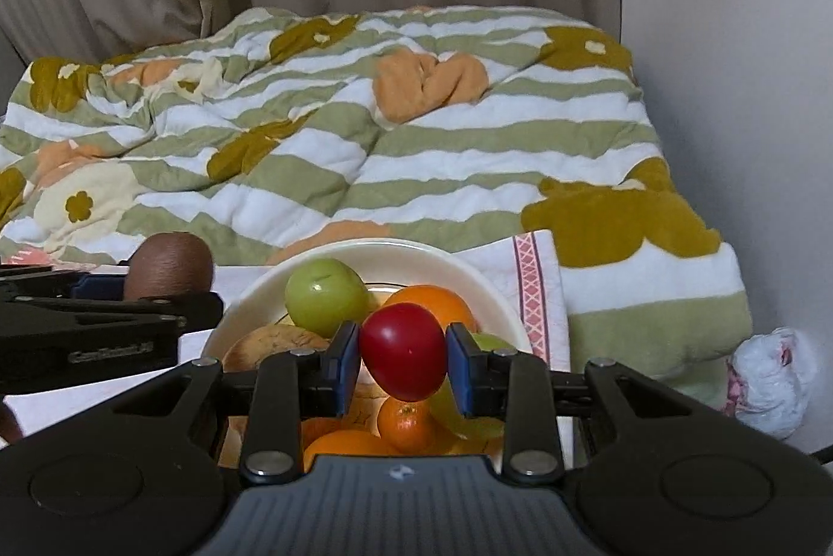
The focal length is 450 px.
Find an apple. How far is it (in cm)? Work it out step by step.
Pixel: (328, 294)
Opposite edges: (289, 314), (360, 278)
Size in pixels = √((360 − 289)² + (314 − 278)²) = 80 px
Real size ≈ 5.0 cm
Depth = focal length × real size ÷ size in pixels = 450 × 5.0 ÷ 80 = 28.1 cm
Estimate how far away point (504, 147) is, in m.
0.689
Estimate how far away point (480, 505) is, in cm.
4.9
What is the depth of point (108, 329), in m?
0.130
